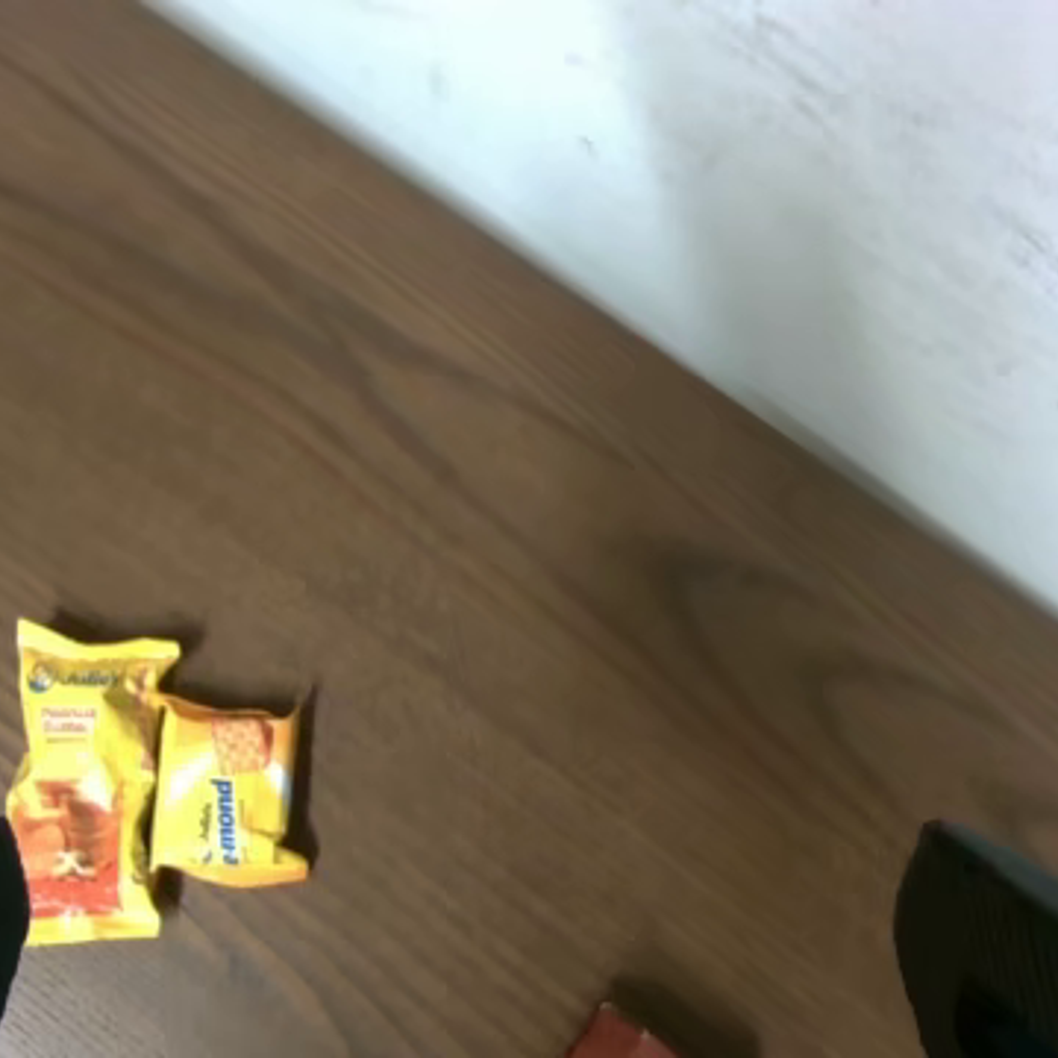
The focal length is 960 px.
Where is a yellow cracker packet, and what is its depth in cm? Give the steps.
Location: (77, 806)
Opposite edges: (78, 942), (98, 646)
Size in pixels = √((98 − 78)² + (942 − 646)²) = 297 px
Physical size ≈ 11.2 cm
Distance from the camera = focal length × physical size / size in pixels = 960 × 11.2 / 297 = 36.2 cm
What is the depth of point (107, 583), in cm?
41.9
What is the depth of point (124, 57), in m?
0.51
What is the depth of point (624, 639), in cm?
44.9
